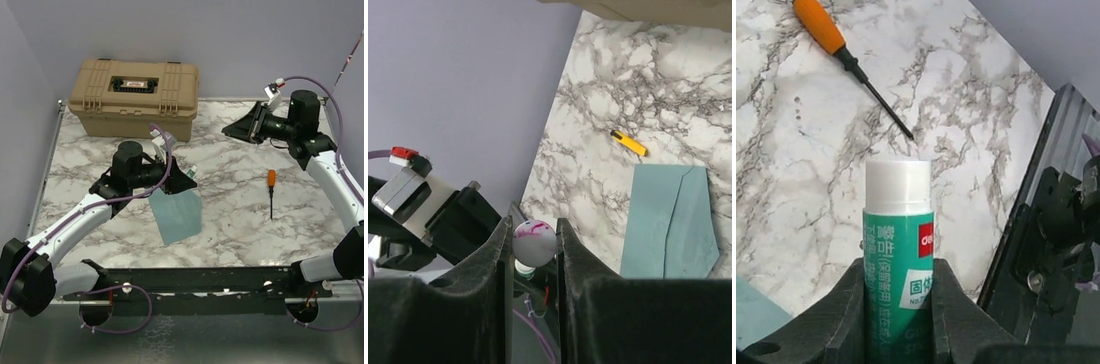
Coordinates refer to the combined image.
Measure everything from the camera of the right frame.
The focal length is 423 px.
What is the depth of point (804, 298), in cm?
35.0
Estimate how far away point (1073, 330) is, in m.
0.526
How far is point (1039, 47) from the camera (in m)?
0.690
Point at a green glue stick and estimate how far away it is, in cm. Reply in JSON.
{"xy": [897, 238], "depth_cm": 10.7}
